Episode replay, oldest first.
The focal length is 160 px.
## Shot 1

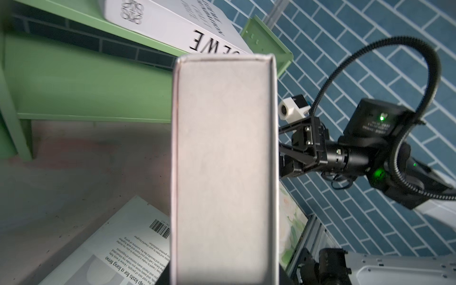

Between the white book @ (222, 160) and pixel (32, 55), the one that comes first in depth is the white book @ (222, 160).
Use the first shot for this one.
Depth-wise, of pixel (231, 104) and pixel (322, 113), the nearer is pixel (231, 104).
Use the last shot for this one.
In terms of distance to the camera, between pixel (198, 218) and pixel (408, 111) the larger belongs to pixel (408, 111).
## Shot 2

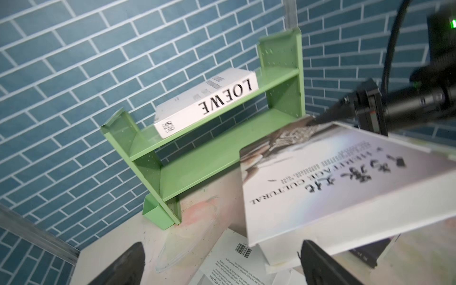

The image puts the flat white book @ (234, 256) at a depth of 14 inches.
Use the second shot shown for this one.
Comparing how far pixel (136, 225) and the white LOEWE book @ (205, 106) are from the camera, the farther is pixel (136, 225).
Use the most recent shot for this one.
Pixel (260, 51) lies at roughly 22 inches from the camera.
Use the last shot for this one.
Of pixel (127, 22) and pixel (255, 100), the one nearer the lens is pixel (127, 22).
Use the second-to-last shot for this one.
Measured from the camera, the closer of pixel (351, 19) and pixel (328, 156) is pixel (328, 156).
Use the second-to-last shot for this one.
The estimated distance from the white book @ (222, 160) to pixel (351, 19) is 30 inches.
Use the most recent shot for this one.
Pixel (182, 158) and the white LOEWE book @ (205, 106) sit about 11 inches from each other.
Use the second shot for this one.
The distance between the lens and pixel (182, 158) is 24 inches.
